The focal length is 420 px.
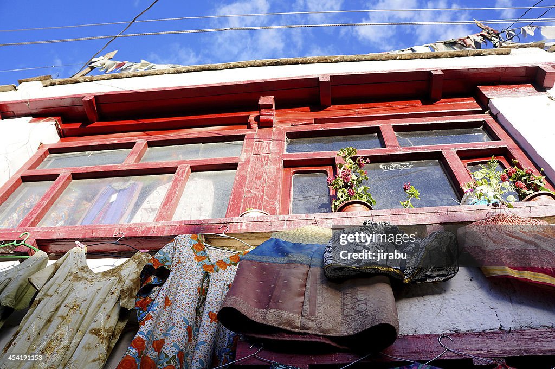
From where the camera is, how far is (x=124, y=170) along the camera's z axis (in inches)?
206

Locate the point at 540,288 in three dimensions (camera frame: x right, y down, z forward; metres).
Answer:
(1.47, 0.58, 2.37)

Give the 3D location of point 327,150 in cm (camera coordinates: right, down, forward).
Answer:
(64, -45, 547)

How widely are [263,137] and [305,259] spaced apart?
326 centimetres

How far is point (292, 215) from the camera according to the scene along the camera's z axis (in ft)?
11.3

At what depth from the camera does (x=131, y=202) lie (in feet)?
15.8

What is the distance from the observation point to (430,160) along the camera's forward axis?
4.96 m

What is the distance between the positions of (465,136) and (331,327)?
4.14 metres

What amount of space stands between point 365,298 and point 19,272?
2.51m

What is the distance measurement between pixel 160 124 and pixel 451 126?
4145mm

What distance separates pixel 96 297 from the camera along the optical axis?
293 centimetres

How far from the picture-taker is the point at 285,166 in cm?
512

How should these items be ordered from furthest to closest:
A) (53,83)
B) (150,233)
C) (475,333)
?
(53,83)
(150,233)
(475,333)

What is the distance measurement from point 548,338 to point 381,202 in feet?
7.62

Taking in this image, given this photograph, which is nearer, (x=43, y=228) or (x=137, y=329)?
(x=137, y=329)

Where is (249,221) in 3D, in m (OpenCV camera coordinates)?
(-0.23, 0.31, 3.50)

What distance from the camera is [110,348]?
2.63 meters

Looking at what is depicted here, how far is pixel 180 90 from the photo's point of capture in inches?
247

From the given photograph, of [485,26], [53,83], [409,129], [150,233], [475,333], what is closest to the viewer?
[475,333]

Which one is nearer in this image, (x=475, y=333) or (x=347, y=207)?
(x=475, y=333)

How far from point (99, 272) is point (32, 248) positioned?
805 millimetres

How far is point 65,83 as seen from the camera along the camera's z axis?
25.4 ft

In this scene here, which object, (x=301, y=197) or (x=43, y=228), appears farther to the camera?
(x=301, y=197)
